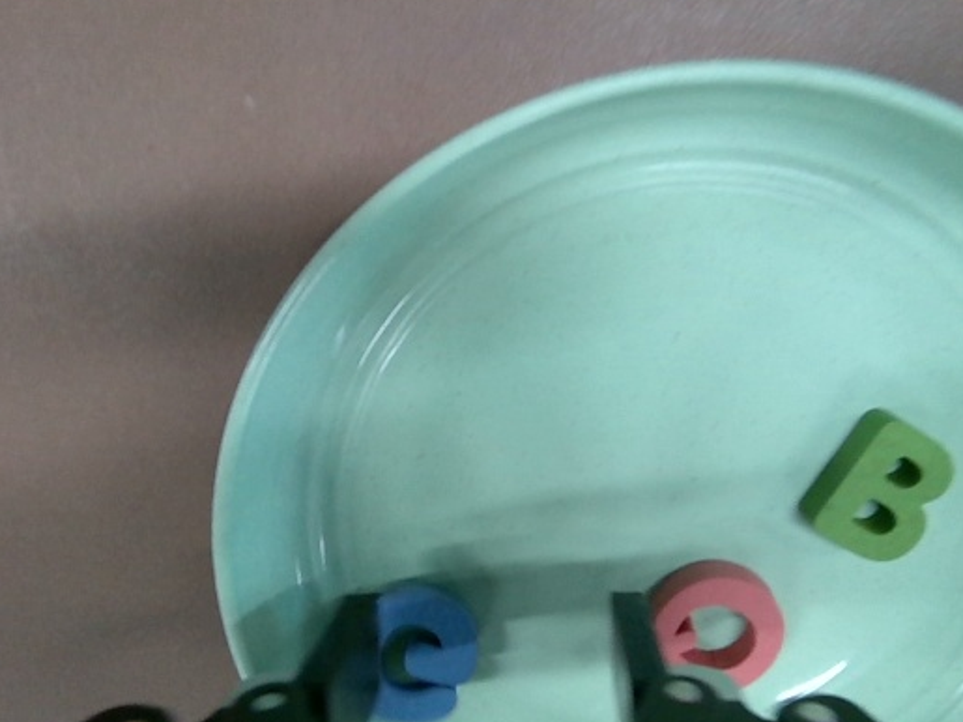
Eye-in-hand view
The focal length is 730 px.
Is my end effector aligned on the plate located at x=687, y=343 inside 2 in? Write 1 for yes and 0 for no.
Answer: 0
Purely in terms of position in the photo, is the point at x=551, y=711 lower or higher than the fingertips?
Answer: lower
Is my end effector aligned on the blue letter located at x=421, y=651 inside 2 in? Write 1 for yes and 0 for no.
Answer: 1
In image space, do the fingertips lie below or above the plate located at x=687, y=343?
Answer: below
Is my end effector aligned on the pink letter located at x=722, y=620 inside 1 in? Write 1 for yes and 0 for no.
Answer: 0
